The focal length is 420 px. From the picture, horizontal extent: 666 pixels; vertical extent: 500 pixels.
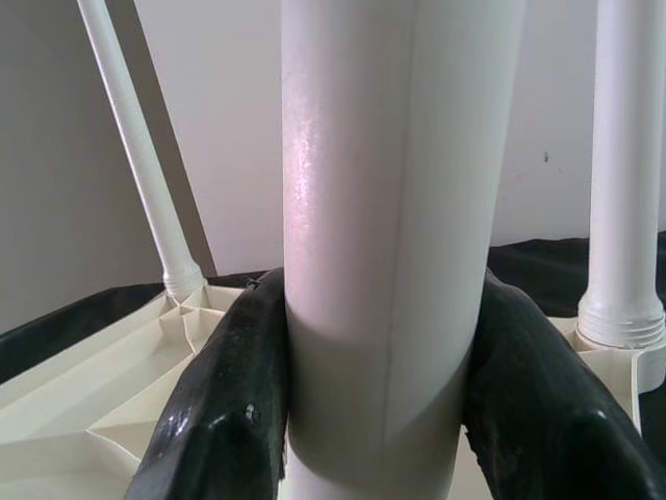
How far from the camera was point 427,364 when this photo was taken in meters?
0.07

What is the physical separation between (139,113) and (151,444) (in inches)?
21.47

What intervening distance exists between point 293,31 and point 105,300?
2.613ft

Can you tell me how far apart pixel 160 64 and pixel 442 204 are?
0.64 meters

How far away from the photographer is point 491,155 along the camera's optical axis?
62 mm

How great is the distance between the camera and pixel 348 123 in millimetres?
59

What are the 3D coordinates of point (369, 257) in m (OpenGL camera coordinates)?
(0.005, -0.002, -0.061)

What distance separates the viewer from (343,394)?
0.07 meters

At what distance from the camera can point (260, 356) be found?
6.3 centimetres

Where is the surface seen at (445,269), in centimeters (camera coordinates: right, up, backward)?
(1.7, -0.4, -6.2)

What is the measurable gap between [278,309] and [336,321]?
1.3cm

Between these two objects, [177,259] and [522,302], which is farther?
[177,259]

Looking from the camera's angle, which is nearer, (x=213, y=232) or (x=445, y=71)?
(x=445, y=71)

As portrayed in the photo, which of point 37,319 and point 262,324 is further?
point 37,319

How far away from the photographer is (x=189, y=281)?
0.56 metres

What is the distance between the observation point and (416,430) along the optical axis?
68mm

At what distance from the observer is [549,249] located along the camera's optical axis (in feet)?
1.60

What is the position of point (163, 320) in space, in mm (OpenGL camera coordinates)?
(-204, -93, -506)

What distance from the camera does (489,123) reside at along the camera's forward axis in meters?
0.06

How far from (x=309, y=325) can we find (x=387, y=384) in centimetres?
1.5

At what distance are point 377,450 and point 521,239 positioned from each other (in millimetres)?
487
